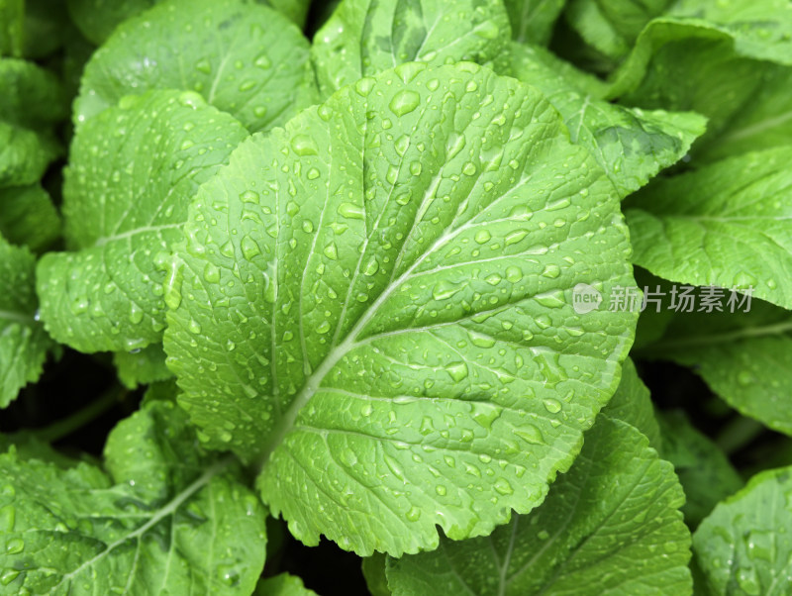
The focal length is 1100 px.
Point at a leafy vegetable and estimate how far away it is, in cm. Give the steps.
Pixel: (399, 313)
Opposite edges: (308, 543), (494, 79)
Size in the image = √((494 - 308)² + (543 - 79)²) = 500 px
Physical size ≈ 15.9 cm
Depth = focal length · physical size / size in the image = 1100 · 15.9 / 500 = 35.0 cm
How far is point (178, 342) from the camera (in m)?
0.358
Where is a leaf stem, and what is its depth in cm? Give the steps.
Pixel: (80, 417)
Opposite edges: (39, 439), (126, 391)
Size in the image = √((126 - 39)² + (439 - 391)²) = 99 px
Physical size ≈ 4.3 cm
Depth = focal length · physical size / size in the image = 1100 · 4.3 / 99 = 47.8 cm
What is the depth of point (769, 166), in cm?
41.4
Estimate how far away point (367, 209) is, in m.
0.349
